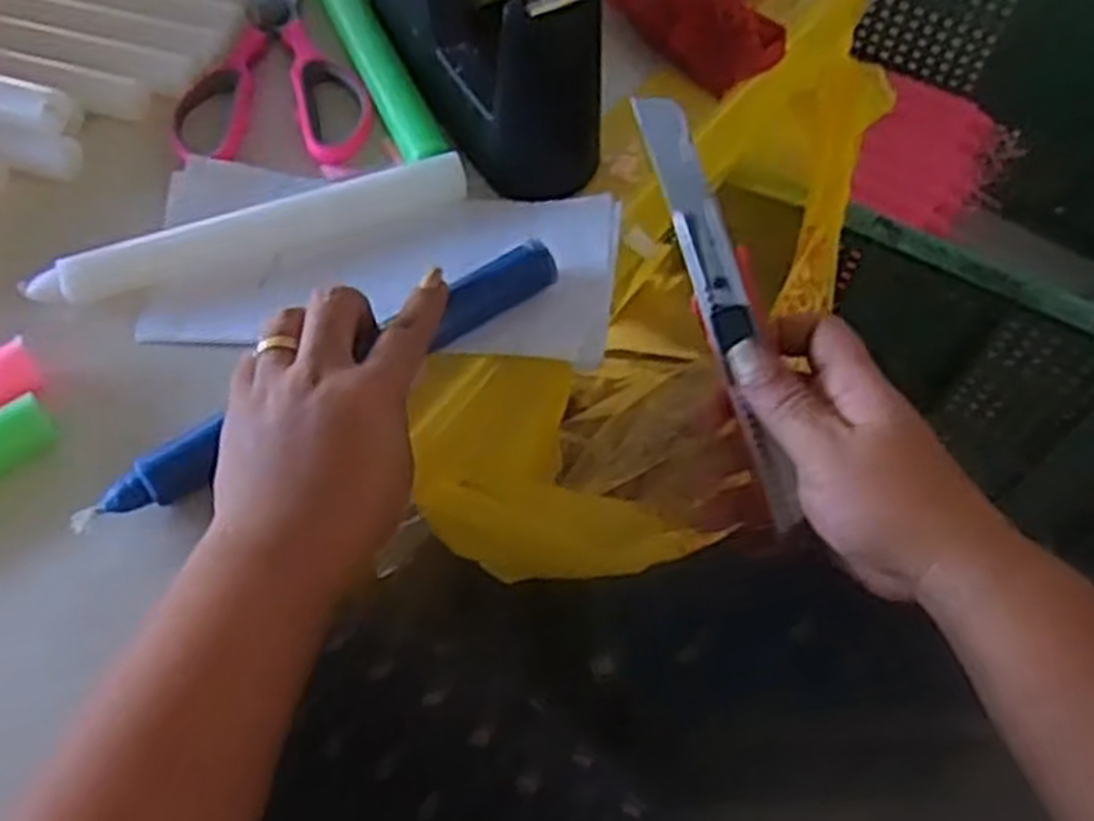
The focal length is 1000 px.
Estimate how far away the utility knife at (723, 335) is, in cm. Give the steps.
Opposite edges: (655, 96), (797, 527)
True size parallel to the image plane ~ 18.7 cm
Size in pixels = sqrt((797 - 655)**2 + (527 - 96)**2) = 454 px
Depth = focal length * true size / size in pixels = 1000 * 18.7 / 454 = 41.2 cm
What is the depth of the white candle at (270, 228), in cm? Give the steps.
Opposite edges: (26, 298), (466, 175)
True size parallel to the image plane ~ 22.2 cm
Size in pixels = sqrt((466 - 26)**2 + (298 - 175)**2) = 457 px
Depth = focal length * true size / size in pixels = 1000 * 22.2 / 457 = 48.6 cm
